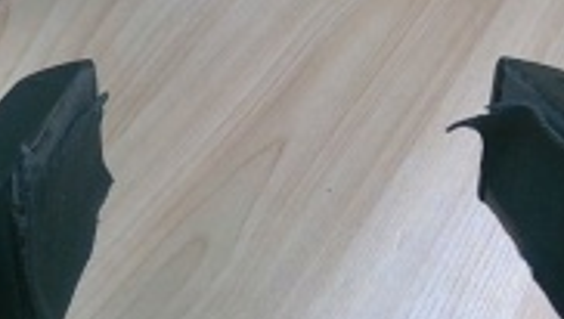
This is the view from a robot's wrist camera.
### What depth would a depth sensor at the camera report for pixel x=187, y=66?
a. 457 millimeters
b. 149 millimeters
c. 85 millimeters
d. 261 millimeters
d. 261 millimeters

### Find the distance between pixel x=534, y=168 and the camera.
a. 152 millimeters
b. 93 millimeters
b. 93 millimeters

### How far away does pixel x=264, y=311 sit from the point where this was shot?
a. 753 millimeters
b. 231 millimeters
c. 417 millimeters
b. 231 millimeters

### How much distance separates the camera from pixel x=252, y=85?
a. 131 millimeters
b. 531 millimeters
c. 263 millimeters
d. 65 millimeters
c. 263 millimeters

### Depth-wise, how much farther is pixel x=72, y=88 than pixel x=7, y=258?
21 millimeters

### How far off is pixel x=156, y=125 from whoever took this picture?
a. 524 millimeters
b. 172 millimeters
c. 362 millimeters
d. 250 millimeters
d. 250 millimeters

